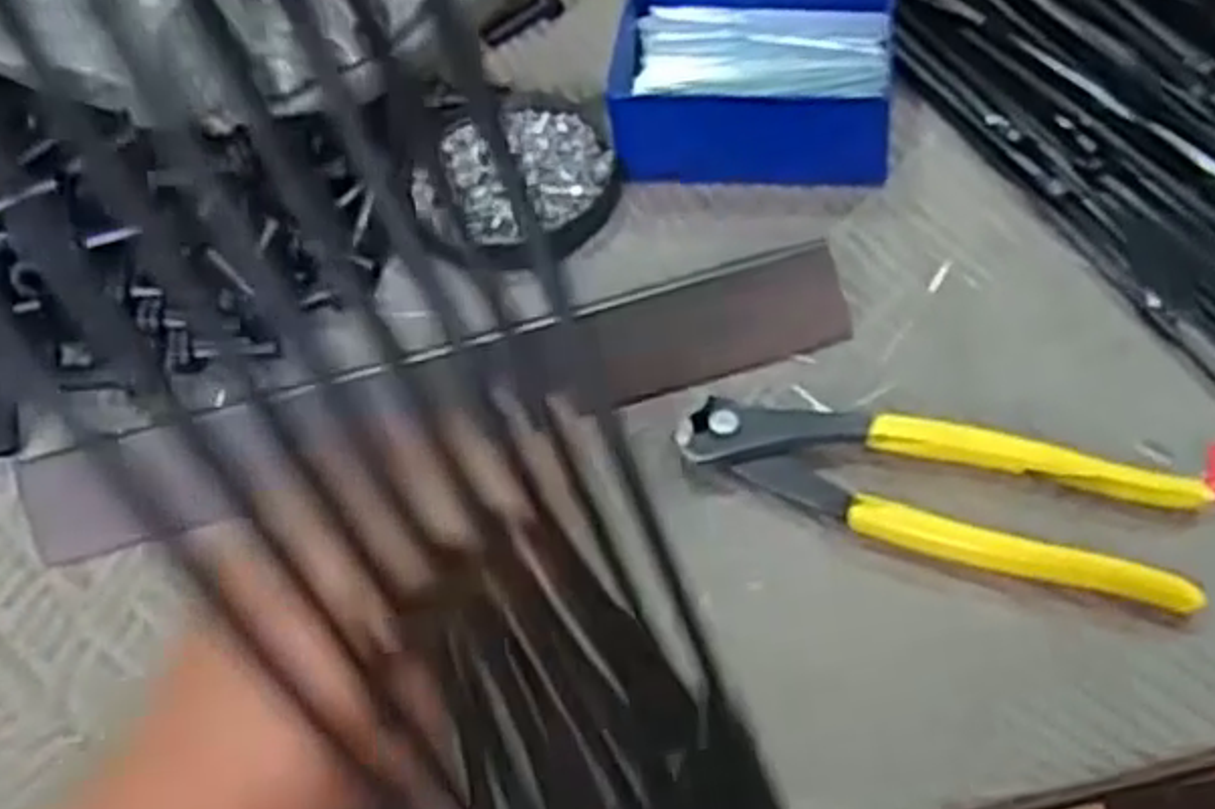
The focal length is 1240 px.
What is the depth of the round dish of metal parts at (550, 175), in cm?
49.7
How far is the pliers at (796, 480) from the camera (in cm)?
39.1
